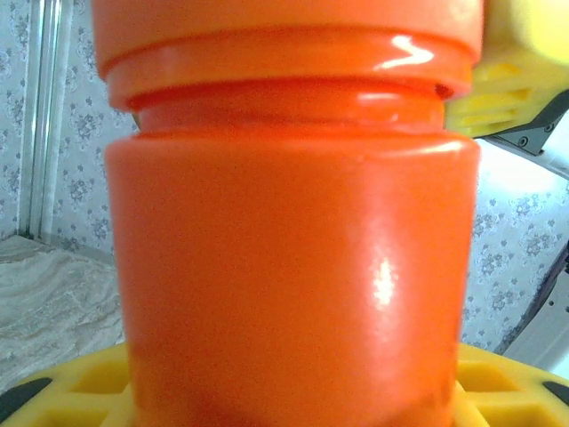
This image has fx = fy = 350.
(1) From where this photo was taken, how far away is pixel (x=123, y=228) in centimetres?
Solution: Looks like 5.1 cm.
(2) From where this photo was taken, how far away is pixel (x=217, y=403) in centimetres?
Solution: Looks like 4.9 cm.
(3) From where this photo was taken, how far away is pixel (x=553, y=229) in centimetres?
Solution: Looks like 63.7 cm.
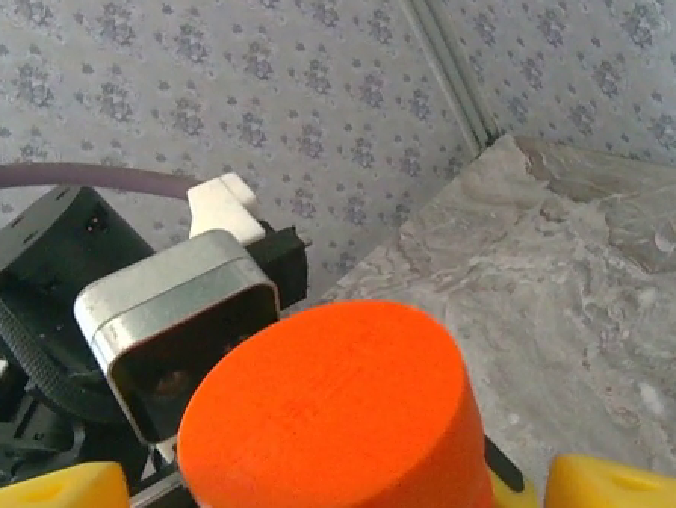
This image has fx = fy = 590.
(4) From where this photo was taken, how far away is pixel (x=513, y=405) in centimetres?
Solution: Looks like 54.4 cm.
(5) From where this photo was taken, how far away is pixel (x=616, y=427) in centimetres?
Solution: Looks like 48.0 cm.
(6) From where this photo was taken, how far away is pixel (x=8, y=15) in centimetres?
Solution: Looks like 62.3 cm.
